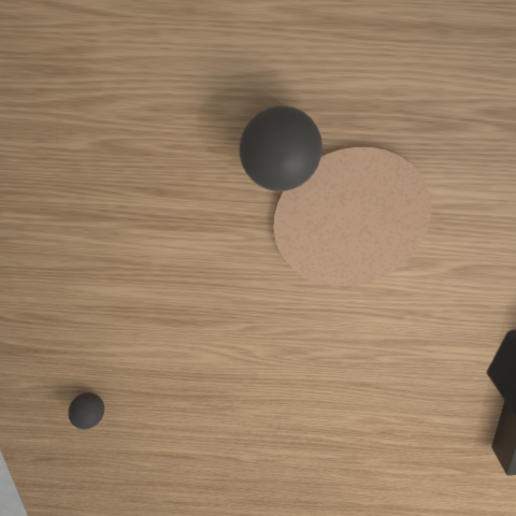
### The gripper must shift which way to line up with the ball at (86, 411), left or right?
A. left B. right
A

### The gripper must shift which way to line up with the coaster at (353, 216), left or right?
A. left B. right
B

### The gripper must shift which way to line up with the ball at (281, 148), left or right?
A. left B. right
B

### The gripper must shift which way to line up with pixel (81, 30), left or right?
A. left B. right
A

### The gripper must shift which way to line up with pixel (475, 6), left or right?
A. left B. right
B

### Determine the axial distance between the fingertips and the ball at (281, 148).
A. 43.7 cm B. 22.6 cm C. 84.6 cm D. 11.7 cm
D

